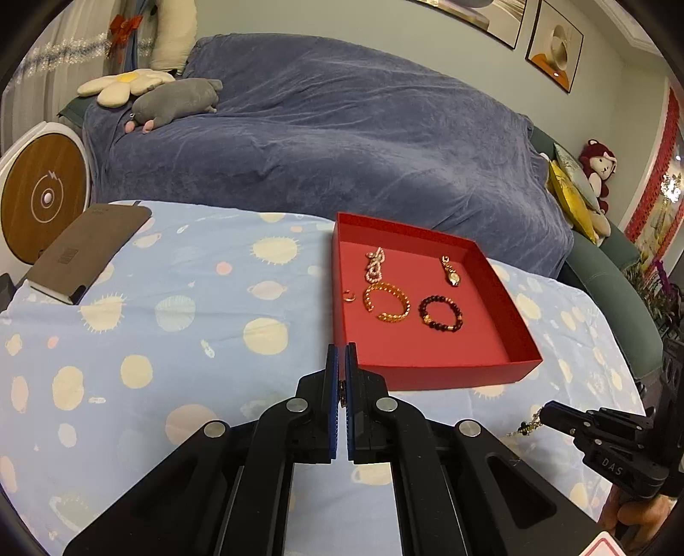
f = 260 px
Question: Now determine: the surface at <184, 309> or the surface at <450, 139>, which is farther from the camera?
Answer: surface at <450, 139>

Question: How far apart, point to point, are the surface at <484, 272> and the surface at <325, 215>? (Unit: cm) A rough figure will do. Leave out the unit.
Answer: 57

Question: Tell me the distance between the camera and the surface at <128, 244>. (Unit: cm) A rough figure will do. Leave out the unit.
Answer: 28

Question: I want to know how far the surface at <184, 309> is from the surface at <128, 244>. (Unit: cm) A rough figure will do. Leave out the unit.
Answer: 17

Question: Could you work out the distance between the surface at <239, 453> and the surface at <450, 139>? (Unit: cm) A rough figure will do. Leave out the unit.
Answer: 138

